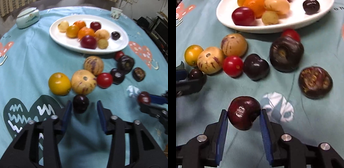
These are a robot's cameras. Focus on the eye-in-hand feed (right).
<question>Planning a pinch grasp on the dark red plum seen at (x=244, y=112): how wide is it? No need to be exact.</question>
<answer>29 mm.</answer>
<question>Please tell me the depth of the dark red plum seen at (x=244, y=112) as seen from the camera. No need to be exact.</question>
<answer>116 mm.</answer>
